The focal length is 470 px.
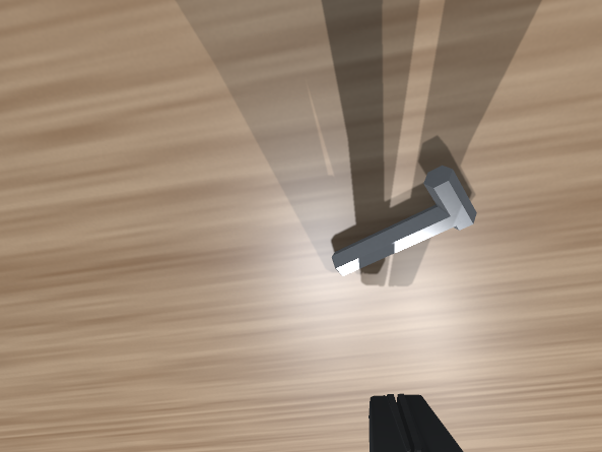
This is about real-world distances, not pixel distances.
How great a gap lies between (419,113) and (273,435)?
5.61 inches

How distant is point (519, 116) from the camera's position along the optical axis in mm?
93

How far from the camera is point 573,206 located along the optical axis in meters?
0.108

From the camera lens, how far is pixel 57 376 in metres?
0.155

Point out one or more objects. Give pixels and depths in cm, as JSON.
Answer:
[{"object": "hex key", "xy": [413, 227], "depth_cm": 10.6}]

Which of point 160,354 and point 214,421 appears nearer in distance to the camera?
point 160,354

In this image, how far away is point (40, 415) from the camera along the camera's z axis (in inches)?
6.81

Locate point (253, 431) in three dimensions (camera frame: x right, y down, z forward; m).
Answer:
(-0.019, 0.080, 0.181)

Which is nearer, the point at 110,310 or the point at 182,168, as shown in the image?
the point at 182,168

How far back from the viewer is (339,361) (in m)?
0.149

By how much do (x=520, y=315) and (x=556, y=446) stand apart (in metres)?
0.094

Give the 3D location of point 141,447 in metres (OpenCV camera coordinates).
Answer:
(-0.065, 0.091, 0.190)

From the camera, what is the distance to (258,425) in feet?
0.583

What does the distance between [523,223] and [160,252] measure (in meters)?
0.089

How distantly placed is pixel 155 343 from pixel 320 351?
0.051 meters

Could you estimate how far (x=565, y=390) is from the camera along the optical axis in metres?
0.161

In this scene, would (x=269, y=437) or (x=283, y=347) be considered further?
(x=269, y=437)

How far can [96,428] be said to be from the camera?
0.588 feet
